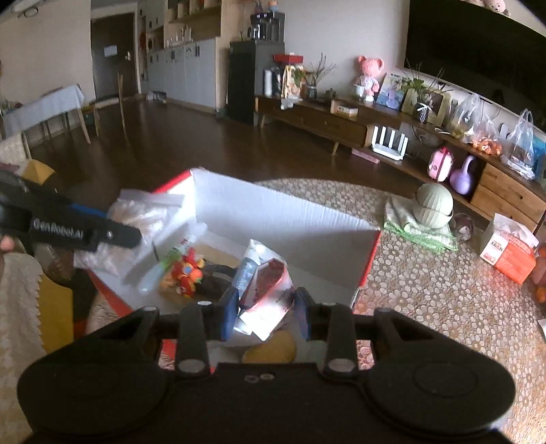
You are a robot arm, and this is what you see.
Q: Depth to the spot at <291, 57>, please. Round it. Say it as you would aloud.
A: One hundred eighty-eight centimetres
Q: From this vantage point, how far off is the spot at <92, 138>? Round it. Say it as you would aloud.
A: Two hundred forty centimetres
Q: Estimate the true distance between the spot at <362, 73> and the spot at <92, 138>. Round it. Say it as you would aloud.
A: Two hundred ninety-eight centimetres
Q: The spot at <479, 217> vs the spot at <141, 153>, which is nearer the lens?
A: The spot at <479, 217>
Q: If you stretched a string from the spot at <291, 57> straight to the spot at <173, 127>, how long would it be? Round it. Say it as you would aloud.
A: One hundred forty-three centimetres
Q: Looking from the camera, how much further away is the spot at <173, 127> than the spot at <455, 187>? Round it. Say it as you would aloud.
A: One hundred twenty-two centimetres
